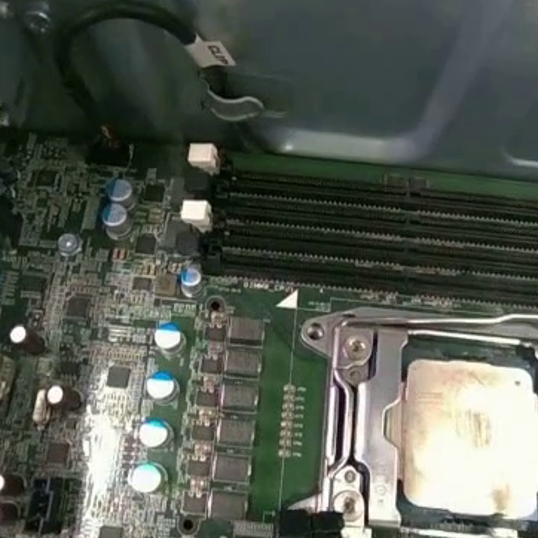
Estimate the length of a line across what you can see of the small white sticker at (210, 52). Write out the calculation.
Real size ≈ 1.1 cm
Endpoints: (189, 52), (228, 52)
Size in the image = 228 - 189 = 39 px
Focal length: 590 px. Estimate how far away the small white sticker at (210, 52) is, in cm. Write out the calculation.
Depth = focal length · real size / size in the image = 590 · 1.1 / 39 = 16.6 cm
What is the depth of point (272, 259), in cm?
19.0
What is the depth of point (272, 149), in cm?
20.4
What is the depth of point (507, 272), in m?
0.193
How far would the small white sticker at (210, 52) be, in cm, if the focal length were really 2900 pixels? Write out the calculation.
Depth = focal length · real size / size in the image = 2900 · 1.1 / 39 = 81.8 cm
